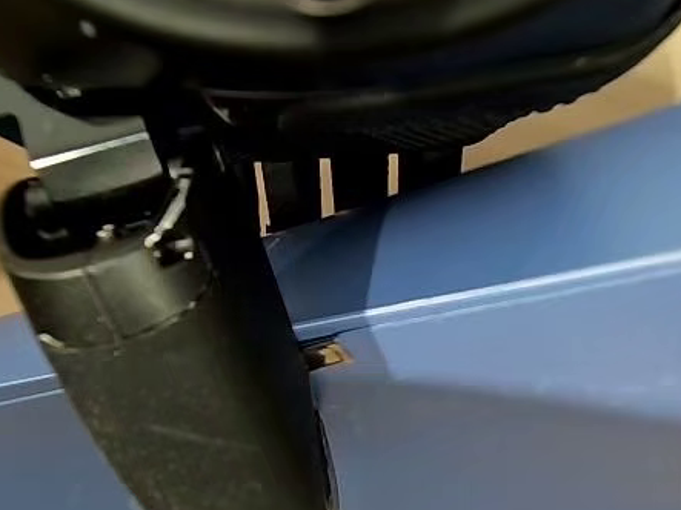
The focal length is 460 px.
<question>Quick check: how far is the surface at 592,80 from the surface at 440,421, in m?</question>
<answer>0.067 meters</answer>
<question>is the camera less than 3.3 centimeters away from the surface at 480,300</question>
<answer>no</answer>
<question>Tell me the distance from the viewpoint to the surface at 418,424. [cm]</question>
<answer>9.9 centimeters</answer>
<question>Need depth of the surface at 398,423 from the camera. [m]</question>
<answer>0.098 meters</answer>
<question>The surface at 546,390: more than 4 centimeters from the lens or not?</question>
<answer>yes</answer>
